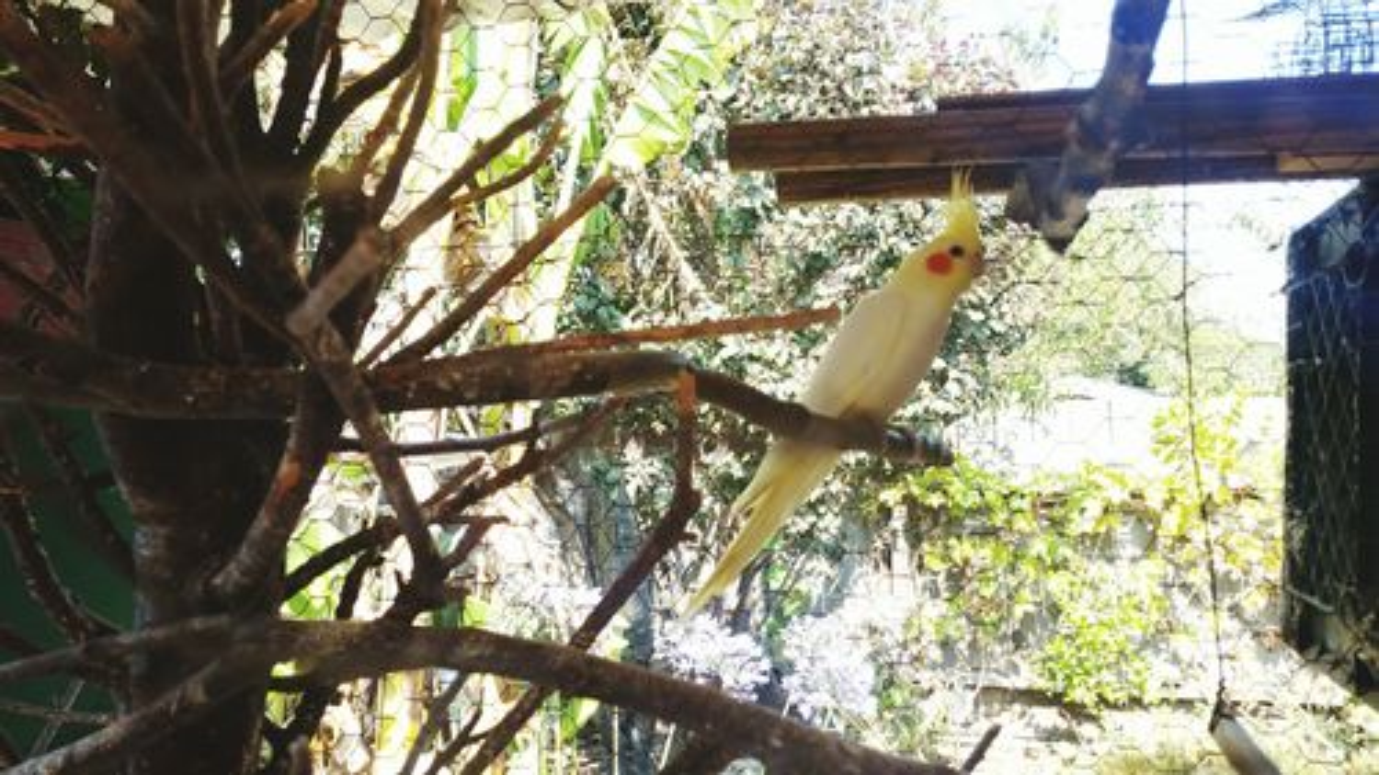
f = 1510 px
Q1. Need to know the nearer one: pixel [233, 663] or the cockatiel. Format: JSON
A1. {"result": "pixel [233, 663]"}

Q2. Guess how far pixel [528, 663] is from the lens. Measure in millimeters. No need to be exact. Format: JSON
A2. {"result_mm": 473}

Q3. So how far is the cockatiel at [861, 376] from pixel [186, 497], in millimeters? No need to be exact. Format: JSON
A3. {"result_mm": 496}

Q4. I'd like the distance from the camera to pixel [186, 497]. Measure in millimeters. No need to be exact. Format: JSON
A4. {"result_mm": 494}

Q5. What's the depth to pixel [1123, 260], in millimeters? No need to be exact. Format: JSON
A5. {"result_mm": 1277}

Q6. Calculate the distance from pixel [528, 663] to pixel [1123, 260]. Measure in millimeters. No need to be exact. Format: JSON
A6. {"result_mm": 927}

